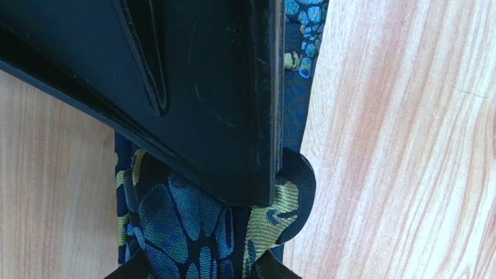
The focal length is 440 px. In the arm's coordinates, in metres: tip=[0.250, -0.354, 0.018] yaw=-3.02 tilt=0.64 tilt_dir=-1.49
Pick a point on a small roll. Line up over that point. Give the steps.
Small roll: at (186, 228)
Going straight down, the gripper lands at: (206, 236)
Gap right in the picture ≈ -0.006 m
Gap up in the picture ≈ 0.019 m
Picture right, in the arm's axes = (cos(yaw), sin(yaw)) = (cos(-3.02), sin(-3.02)) = (-0.993, -0.121)
Picture up, in the arm's axes = (-sin(yaw), cos(yaw)) = (0.121, -0.993)
Move = gap right × picture right + gap up × picture up = -0.006 × (-0.993, -0.121) + 0.019 × (0.121, -0.993) = (0.008, -0.018) m
Target = tip + move = (0.250, -0.354) + (0.008, -0.018) = (0.258, -0.372) m
Distance to move = √(0.008² + (-0.018)²) = 0.01970 m
Lined up before the move (within 0.02 m)? 0.01970 < 0.02, so yes
